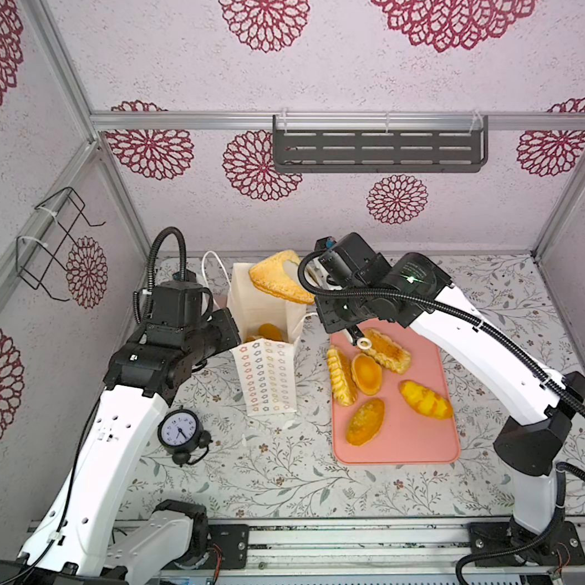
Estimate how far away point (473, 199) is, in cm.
115.1
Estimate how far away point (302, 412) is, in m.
0.923
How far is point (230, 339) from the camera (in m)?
0.662
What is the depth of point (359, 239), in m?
0.546
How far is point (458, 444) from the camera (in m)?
0.866
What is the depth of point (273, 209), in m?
1.169
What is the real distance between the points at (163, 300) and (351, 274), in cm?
24.8
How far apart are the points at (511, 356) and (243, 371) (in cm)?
48.1
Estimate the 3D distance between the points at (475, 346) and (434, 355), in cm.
55.2
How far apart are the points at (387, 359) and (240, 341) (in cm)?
42.2
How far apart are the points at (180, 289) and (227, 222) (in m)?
0.690
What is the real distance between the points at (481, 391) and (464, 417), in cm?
8.2
